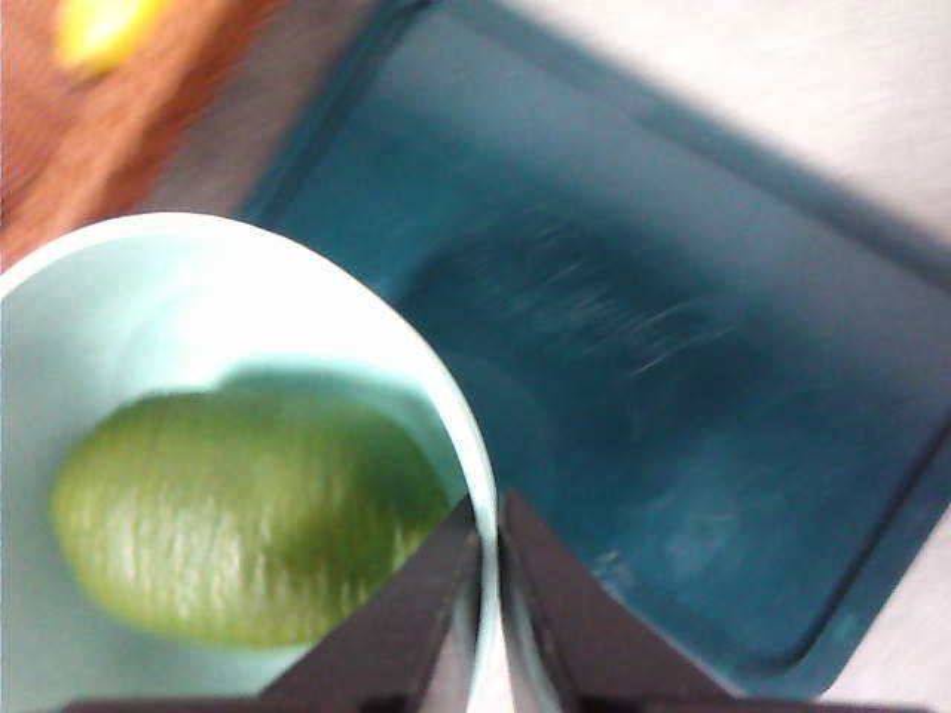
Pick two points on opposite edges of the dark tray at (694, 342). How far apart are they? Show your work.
Actual span ~ 14.8 cm
Edges: (510, 485), (740, 140)
Apparent span = sqrt((740 - 510)**2 + (485 - 140)**2) = 415 px
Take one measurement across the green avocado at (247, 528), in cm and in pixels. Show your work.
Actual span ~ 4.8 cm
Edges: (240, 645), (257, 392)
Apparent span = sqrt((257 - 240)**2 + (645 - 392)**2) = 254 px
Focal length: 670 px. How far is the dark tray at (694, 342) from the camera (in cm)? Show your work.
Distance = focal length * actual span / apparent span = 670 * 14.8 / 415 = 23.9 cm
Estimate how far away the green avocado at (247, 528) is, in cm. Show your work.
Distance = focal length * actual span / apparent span = 670 * 4.8 / 254 = 12.7 cm
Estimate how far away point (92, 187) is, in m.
0.21
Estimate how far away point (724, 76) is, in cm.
24.5
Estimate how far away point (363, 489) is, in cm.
12.7
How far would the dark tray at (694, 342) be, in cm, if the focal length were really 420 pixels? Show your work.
Distance = focal length * actual span / apparent span = 420 * 14.8 / 415 = 15.0 cm
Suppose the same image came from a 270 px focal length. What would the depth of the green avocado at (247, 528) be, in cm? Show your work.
Distance = focal length * actual span / apparent span = 270 * 4.8 / 254 = 5.1 cm
